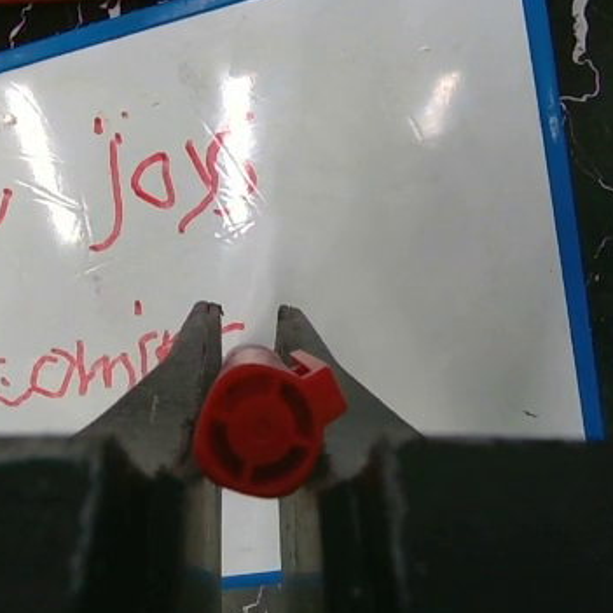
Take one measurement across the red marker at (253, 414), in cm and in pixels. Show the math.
True size ≈ 1.4 cm
Edge pixels: (210, 395), (319, 445)
Apparent size = √((319 − 210)² + (445 − 395)²) = 120 px
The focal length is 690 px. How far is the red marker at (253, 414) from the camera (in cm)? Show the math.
Distance from the camera = focal length × true size / apparent size = 690 × 1.4 / 120 = 8.0 cm
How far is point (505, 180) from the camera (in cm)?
19.7
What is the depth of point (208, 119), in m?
0.204
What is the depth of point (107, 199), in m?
0.217
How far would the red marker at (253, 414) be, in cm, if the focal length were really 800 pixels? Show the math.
Distance from the camera = focal length × true size / apparent size = 800 × 1.4 / 120 = 9.3 cm
